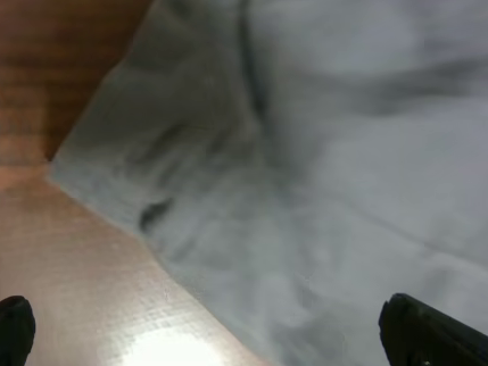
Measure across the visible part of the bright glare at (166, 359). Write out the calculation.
Real size: about 5.2 cm
Edge pixels: (124, 359), (220, 359)
Size in pixels = 220 - 124 = 96 px
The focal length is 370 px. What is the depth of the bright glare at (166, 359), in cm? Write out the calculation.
Depth = focal length * real size / size in pixels = 370 * 5.2 / 96 = 20.0 cm
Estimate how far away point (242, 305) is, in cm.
20.7
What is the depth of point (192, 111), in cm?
19.6
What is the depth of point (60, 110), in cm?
18.1
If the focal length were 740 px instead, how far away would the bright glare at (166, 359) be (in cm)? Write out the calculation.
Depth = focal length * real size / size in pixels = 740 * 5.2 / 96 = 40.1 cm
